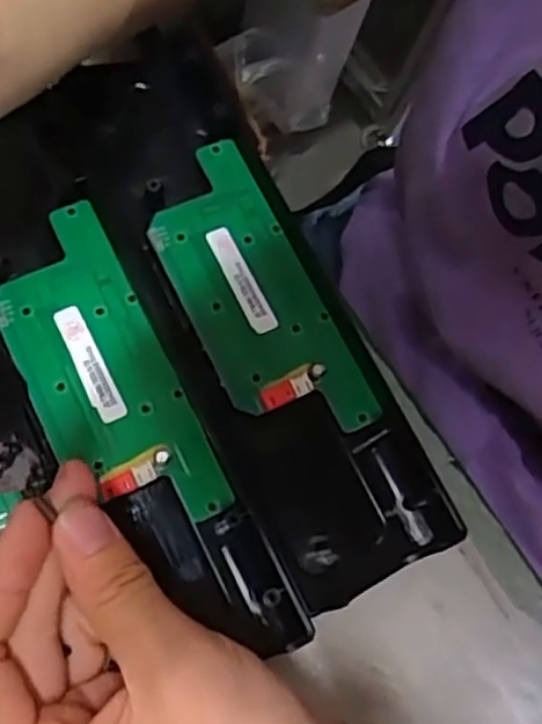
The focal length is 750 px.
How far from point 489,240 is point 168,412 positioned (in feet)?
0.49

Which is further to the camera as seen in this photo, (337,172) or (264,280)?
(337,172)

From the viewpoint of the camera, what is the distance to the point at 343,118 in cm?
130.0

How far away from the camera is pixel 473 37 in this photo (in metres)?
0.29

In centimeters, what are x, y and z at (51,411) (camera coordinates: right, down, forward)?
(-8.5, 1.9, 28.6)

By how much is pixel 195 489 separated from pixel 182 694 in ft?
0.35

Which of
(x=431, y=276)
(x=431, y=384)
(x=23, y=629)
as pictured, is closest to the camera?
(x=23, y=629)

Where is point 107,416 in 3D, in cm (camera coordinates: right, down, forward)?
(-6.3, 2.1, 28.7)

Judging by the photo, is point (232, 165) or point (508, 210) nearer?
point (508, 210)

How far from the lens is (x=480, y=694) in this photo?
0.955 feet

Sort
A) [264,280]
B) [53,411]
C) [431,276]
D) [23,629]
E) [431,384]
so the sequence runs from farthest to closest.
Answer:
[431,384], [431,276], [264,280], [53,411], [23,629]

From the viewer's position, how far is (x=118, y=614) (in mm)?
197

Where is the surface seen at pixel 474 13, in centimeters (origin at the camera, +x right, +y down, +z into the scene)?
(7.5, -13.0, 28.4)

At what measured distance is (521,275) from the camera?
12.27 inches

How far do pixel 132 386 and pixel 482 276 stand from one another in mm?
158

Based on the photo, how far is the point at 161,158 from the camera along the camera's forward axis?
1.080 feet

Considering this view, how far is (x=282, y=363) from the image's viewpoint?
1.002ft

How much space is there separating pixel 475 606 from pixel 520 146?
0.18m

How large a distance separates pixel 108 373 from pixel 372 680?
6.05 inches

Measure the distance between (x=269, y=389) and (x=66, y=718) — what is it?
144 millimetres

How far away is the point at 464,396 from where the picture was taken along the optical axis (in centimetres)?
41.1

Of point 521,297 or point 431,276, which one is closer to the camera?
point 521,297

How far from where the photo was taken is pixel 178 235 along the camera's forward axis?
313mm
